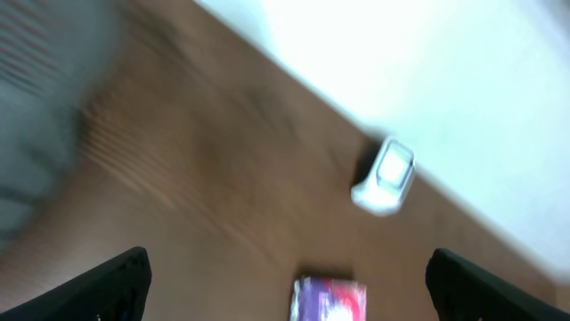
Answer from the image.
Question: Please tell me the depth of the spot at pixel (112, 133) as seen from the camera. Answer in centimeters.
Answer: 42.4 cm, roughly.

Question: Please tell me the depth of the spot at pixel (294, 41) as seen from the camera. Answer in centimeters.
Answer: 52.4 cm, roughly.

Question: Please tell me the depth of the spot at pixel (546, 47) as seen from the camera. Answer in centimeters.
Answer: 38.1 cm, roughly.

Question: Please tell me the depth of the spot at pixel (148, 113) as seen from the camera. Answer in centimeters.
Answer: 45.4 cm, roughly.

